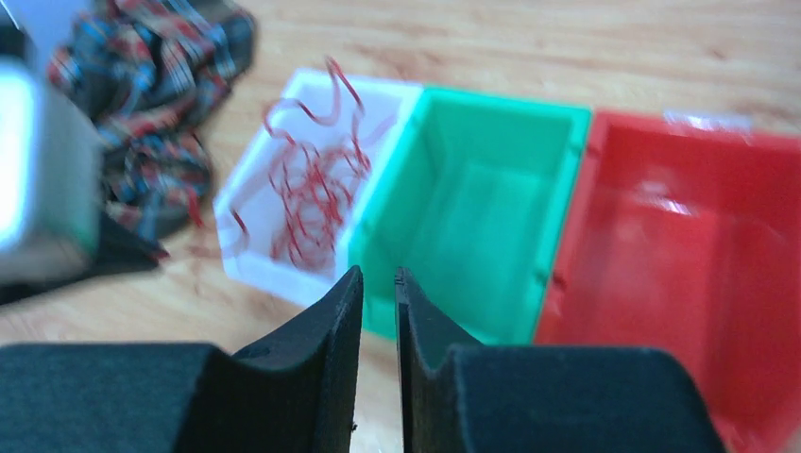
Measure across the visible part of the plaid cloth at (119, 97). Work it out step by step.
True span ≈ 18.1 cm
Endpoints: (48, 74), (199, 123)
Span in the image = √((199 − 48)² + (123 − 74)²) = 159 px
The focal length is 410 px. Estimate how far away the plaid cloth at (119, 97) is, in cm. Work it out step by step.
Distance from the camera = focal length × true span / span in the image = 410 × 18.1 / 159 = 46.7 cm
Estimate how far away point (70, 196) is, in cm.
9.8
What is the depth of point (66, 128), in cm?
9.8
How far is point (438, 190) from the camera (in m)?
0.353
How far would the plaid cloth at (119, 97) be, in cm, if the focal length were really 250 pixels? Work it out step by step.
Distance from the camera = focal length × true span / span in the image = 250 × 18.1 / 159 = 28.5 cm
